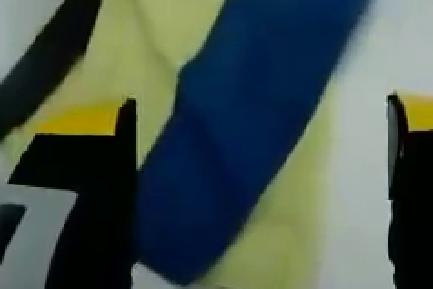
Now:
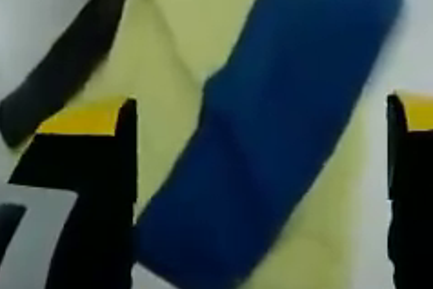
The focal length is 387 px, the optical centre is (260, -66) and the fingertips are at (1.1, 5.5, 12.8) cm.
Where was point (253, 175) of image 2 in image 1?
[225, 161]
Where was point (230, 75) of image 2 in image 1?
[204, 63]
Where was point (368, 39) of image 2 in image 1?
[338, 27]
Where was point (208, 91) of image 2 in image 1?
[183, 79]
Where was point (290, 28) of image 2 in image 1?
[262, 16]
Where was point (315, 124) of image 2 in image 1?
[285, 111]
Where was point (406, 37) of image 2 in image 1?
[377, 26]
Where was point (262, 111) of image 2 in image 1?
[234, 98]
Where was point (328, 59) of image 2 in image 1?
[298, 46]
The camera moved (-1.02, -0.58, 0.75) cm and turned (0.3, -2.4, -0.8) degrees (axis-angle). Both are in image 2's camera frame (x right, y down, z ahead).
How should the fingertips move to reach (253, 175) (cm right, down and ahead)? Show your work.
Same point in image 1: (225, 161)
Lens distortion: too large to triangulate
Depth by eye ≈ 20.4 cm
Right of the camera ≈ -0.4 cm
Down from the camera ≈ 14.8 cm
From the fingertips = (right, down, depth) − fingertips = (-0.4, 14.8, 20.4) − (1.1, 5.5, 12.8) = (-1.5, 9.3, 7.6) cm
Would closing now pinch that exact spot? no
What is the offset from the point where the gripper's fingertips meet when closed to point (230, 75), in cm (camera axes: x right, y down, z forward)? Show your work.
Same point in image 1: (204, 63)
Lens distortion: too large to triangulate
Depth by eye ≈ 27.3 cm
Right of the camera ≈ -2.2 cm
Down from the camera ≈ 10.5 cm
From the fingertips = (right, down, depth) − fingertips = (-2.2, 10.5, 27.3) − (1.1, 5.5, 12.8) = (-3.3, 5.0, 14.5) cm
Would closing now pinch that exact spot? no
